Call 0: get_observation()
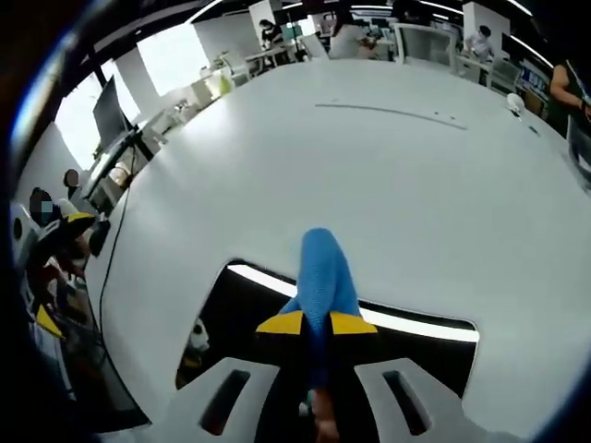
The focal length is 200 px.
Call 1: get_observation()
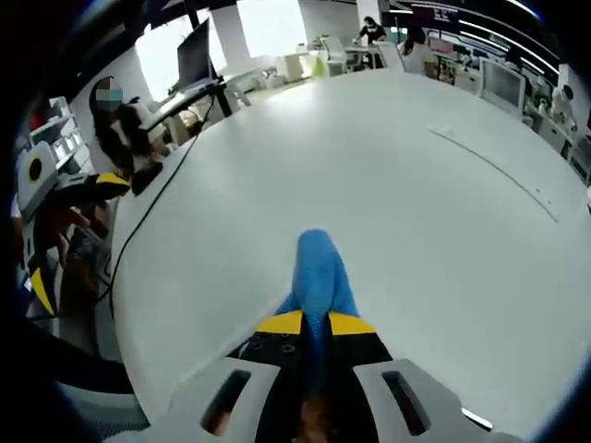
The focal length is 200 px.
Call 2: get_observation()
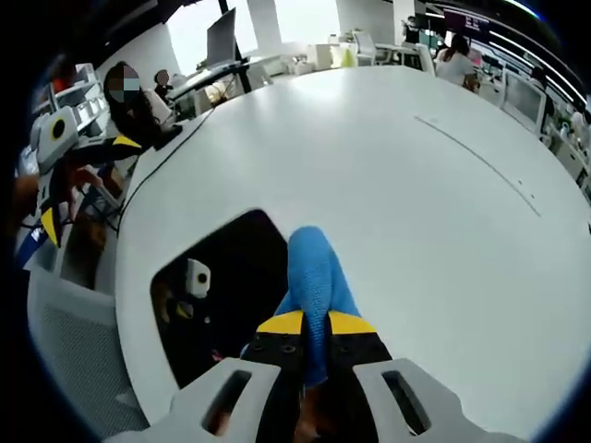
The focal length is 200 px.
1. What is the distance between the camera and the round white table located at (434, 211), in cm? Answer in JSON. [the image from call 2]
{"result_cm": 16.7}
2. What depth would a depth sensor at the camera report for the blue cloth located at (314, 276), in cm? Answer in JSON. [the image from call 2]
{"result_cm": 11.6}
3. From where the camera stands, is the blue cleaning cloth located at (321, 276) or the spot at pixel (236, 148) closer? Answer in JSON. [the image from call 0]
{"result": "blue cleaning cloth located at (321, 276)"}
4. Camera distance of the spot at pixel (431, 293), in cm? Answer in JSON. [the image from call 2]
{"result_cm": 12.6}
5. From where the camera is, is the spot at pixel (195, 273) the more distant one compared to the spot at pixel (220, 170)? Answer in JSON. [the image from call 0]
{"result": false}
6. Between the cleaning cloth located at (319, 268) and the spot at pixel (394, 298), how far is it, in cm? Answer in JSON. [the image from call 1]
{"result_cm": 6.5}
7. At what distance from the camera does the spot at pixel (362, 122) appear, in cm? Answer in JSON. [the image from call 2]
{"result_cm": 28.0}
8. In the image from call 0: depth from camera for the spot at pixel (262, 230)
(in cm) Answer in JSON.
{"result_cm": 18.8}
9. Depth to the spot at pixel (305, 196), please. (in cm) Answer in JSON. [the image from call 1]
{"result_cm": 20.7}
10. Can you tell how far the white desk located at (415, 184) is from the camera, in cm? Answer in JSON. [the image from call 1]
{"result_cm": 19.2}
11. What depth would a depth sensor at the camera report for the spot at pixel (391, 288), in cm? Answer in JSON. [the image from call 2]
{"result_cm": 13.5}
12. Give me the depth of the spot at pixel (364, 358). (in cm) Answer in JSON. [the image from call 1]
{"result_cm": 6.1}
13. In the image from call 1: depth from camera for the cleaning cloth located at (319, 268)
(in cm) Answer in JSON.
{"result_cm": 12.2}
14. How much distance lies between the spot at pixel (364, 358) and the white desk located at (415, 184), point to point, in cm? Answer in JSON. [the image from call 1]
{"result_cm": 19.1}
